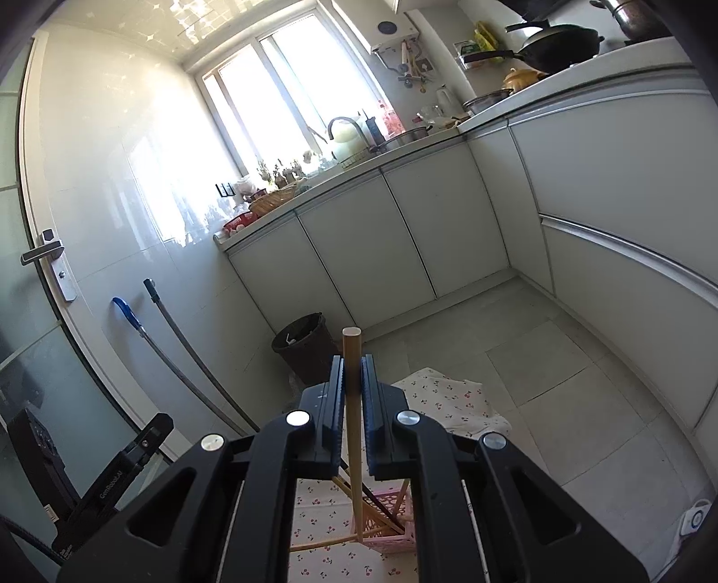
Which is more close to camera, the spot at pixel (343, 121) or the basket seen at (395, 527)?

basket seen at (395, 527)

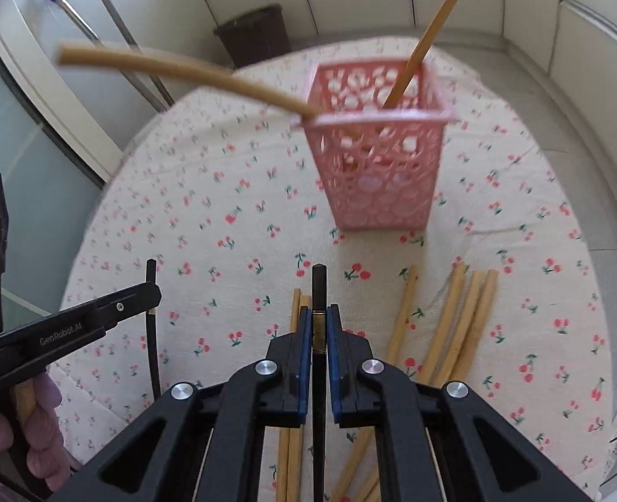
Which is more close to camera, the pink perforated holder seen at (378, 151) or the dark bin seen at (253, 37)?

pink perforated holder

